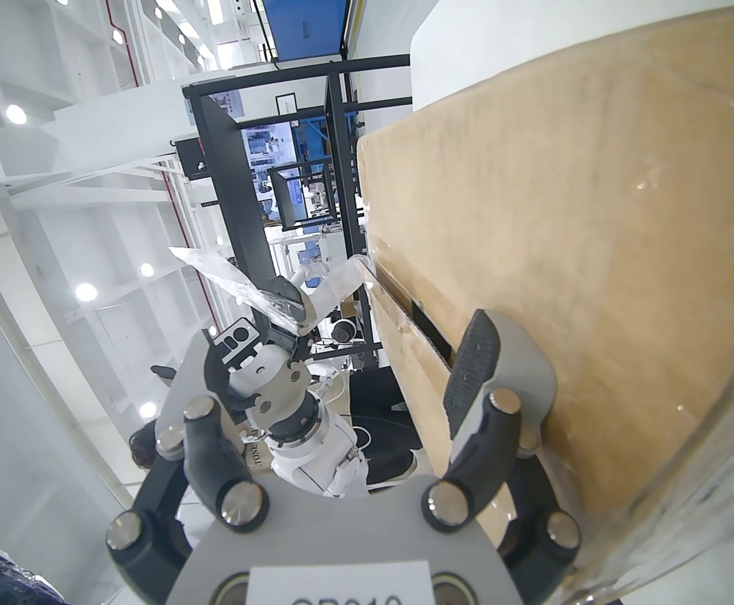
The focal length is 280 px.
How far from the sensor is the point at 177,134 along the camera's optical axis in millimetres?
3262

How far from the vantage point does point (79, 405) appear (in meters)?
3.32

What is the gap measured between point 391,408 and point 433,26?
92.1 centimetres

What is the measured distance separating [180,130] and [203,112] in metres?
3.56

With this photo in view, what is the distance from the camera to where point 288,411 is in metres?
0.28

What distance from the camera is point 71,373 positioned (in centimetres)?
322.8

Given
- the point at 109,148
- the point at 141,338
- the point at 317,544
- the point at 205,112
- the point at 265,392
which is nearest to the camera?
the point at 317,544

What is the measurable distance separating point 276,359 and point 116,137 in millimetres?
4627

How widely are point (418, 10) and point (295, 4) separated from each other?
5.948 ft

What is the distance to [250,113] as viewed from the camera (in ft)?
10.48

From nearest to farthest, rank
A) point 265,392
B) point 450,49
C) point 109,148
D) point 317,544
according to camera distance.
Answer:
1. point 317,544
2. point 265,392
3. point 450,49
4. point 109,148

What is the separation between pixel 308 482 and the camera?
0.33m

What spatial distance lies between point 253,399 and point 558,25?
0.41 m

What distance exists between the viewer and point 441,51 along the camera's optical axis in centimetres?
38.6

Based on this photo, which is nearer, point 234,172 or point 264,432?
point 264,432

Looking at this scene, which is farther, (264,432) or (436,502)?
(264,432)

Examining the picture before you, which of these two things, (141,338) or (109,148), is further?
(141,338)

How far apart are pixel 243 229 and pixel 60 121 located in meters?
4.38

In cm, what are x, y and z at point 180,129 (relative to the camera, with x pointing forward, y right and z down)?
(324.2, -213.3, -212.8)

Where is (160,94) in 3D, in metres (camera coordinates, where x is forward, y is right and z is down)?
(3.064, -2.297, -2.485)

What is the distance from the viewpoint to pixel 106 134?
125.33 inches

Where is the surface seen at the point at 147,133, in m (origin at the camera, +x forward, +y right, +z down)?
(3.237, -2.554, -2.099)

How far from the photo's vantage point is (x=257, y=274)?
2.694 feet
